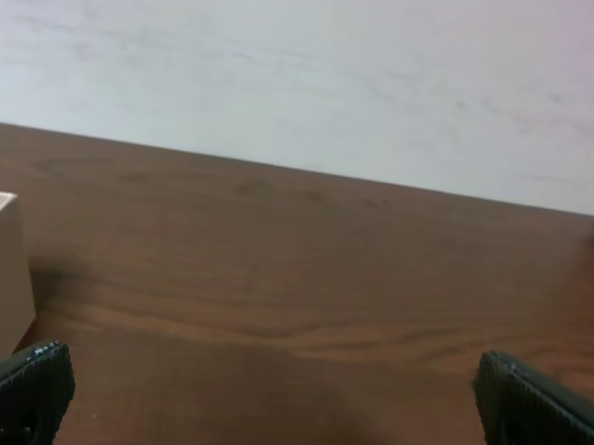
Measured from the camera, the spot at pixel (218,152) is 24 inches away.
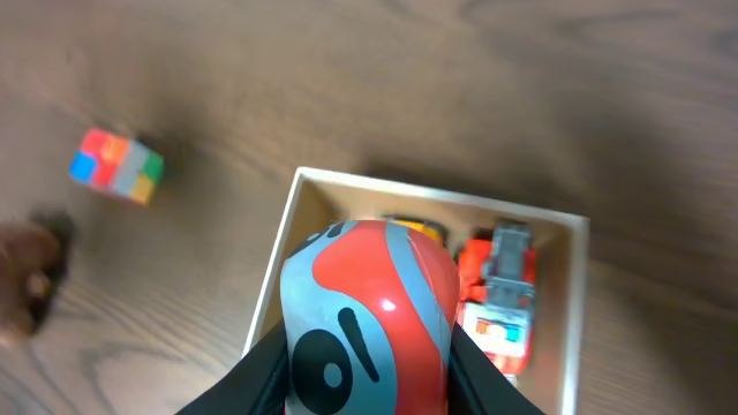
Measured from the camera, the spot at pixel (668,182) is 13 inches away.
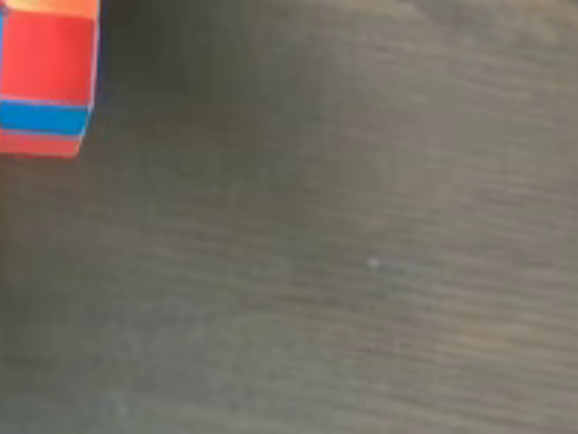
Measured from the camera, the spot at pixel (479,238) is 12 inches away.
